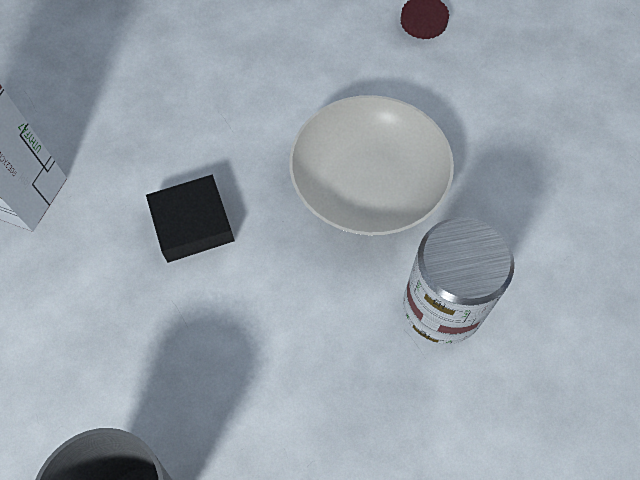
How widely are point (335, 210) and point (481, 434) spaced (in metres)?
0.242

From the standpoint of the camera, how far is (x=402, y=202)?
24.70 inches

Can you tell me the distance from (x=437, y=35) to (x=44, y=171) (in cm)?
44.4

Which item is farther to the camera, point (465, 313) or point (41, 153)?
point (41, 153)

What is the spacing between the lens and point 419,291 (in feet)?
1.660

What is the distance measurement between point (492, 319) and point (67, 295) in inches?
15.46

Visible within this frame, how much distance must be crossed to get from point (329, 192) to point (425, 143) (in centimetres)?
10.9

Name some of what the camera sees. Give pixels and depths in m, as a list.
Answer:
- box (189, 218): 0.598 m
- cap (424, 18): 0.719 m

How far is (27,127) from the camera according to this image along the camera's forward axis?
0.562m

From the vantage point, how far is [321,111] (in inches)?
25.08

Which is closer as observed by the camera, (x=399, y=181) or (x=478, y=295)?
(x=478, y=295)

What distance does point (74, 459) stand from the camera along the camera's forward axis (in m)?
0.449

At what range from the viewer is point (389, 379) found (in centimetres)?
55.7

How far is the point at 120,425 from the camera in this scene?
1.778ft

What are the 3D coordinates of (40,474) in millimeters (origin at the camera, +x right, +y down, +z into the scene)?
(-185, 155, 422)

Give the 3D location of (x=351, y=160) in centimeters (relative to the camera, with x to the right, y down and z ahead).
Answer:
(3.2, -8.1, 64.9)

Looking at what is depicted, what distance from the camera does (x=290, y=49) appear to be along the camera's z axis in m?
0.717

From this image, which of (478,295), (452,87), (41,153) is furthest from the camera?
(452,87)
